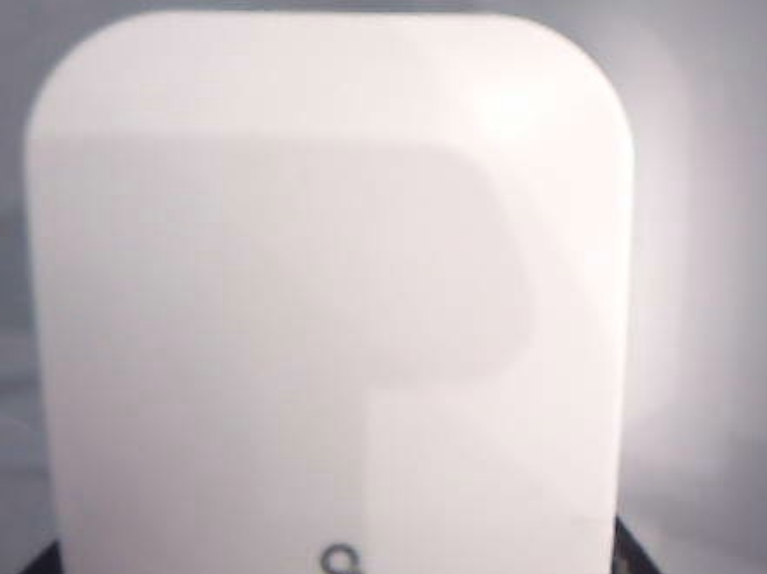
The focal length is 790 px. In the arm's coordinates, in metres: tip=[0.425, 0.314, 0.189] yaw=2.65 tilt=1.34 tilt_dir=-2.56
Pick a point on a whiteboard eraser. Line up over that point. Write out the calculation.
Whiteboard eraser: at (333, 341)
Spot straight below the gripper: (353, 541)
Gap right in the picture ≈ -0.018 m
Gap up in the picture ≈ 0.019 m
Picture right, in the arm's axes = (cos(yaw), sin(yaw)) = (cos(2.65), sin(2.65)) = (-0.882, 0.472)
Picture up, in the arm's axes = (-sin(yaw), cos(yaw)) = (-0.472, -0.882)
Move = gap right * picture right + gap up * picture up = -0.018 * (-0.882, 0.472) + 0.019 * (-0.472, -0.882) = (0.007, -0.025) m
New position = tip + move = (0.425, 0.314) + (0.007, -0.025) = (0.432, 0.289) m
Distance to move = sqrt(0.007^2 + (-0.025)^2) = 0.026 m
Lined up before the move (within 0.02 m)? 0.026 >= 0.02, so no
